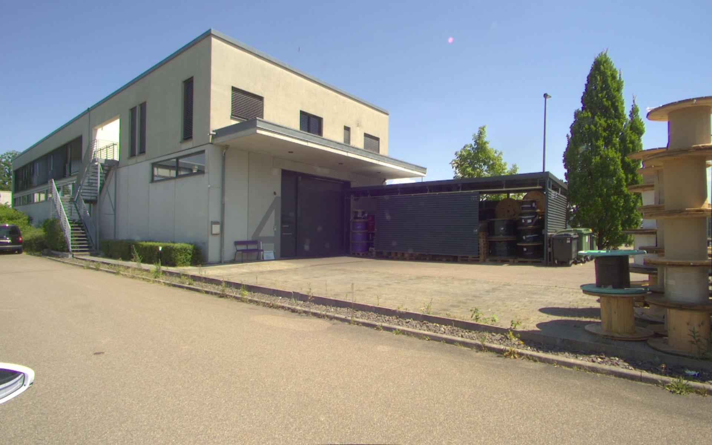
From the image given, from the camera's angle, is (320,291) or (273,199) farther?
(273,199)

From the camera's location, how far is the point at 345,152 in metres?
16.5

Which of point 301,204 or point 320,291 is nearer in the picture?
point 320,291

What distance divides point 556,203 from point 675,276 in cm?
1163

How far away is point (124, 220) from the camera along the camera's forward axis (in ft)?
68.1

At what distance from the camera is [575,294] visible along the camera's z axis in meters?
8.04

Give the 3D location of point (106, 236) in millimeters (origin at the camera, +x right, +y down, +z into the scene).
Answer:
(-15634, 432, 22751)

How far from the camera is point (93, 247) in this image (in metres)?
24.2

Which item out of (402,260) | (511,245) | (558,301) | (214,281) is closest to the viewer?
(558,301)

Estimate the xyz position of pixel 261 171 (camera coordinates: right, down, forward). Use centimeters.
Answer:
(-435, -253, 1662)

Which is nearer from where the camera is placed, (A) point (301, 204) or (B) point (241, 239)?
(B) point (241, 239)

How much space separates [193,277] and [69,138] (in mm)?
26125

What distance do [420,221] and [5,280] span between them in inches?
612

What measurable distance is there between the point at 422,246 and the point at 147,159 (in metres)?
14.6

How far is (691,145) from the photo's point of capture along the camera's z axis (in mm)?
4231

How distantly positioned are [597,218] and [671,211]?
14.2 meters

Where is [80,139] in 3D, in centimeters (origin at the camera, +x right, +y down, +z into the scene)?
(-2068, -646, 2726)

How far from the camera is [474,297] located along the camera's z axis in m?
7.93

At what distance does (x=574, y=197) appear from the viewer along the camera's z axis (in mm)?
17385

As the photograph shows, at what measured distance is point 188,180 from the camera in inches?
628

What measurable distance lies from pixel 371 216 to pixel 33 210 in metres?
37.0

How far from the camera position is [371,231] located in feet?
70.8

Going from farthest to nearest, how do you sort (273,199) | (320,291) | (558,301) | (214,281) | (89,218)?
(89,218) > (273,199) > (214,281) > (320,291) > (558,301)
